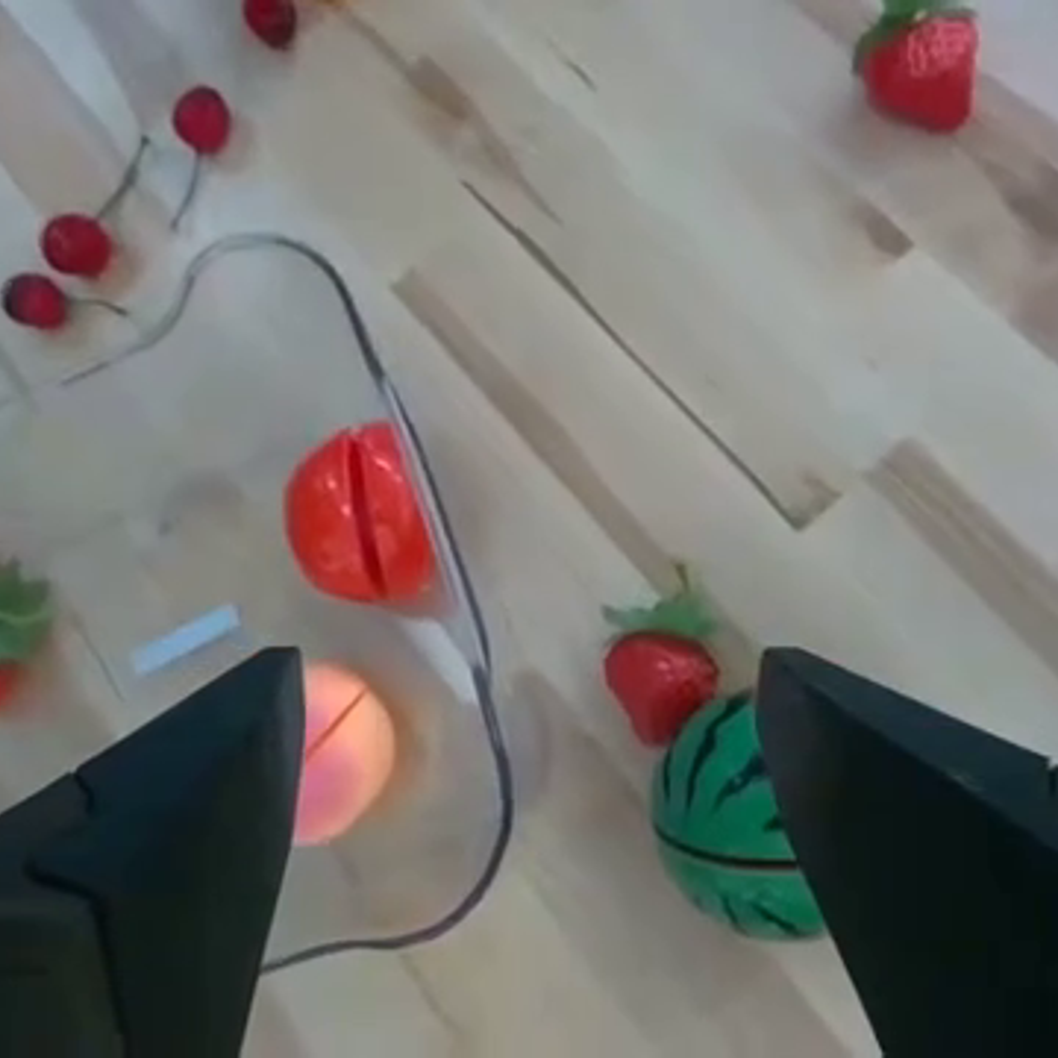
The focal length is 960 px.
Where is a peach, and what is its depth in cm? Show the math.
Position in the image: (348, 750)
Edges: (341, 832), (351, 671)
Size in pixels = √((351 - 341)² + (832 - 671)²) = 161 px
Actual size ≈ 4.7 cm
Distance from the camera = focal length × actual size / size in pixels = 960 × 4.7 / 161 = 28.0 cm
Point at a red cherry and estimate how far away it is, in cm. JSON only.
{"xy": [74, 239], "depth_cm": 36.2}
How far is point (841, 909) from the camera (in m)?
0.09
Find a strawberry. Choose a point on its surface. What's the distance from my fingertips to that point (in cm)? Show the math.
Where the fingertips would meet: at (559, 688), depth ≈ 10.9 cm
Strawberry: at (918, 48), depth ≈ 28.0 cm
Forward = object depth - fingertip depth = 28.0 - 10.9 = 17.1 cm
Right of the fingertips ≈ 12.3 cm
Down from the fingertips ≈ -15.9 cm
Straight-line distance = √(forward² + right² + down²) = √(17.1² + 12.3² + (-15.9)²) = 26.4 cm
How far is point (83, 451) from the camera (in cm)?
36.3
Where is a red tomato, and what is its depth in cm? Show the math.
Position in the image: (357, 518)
Edges: (327, 441), (380, 600)
Size in pixels = √((380 - 327)² + (600 - 441)²) = 168 px
Actual size ≈ 4.8 cm
Distance from the camera = focal length × actual size / size in pixels = 960 × 4.8 / 168 = 27.4 cm
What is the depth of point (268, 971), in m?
0.31
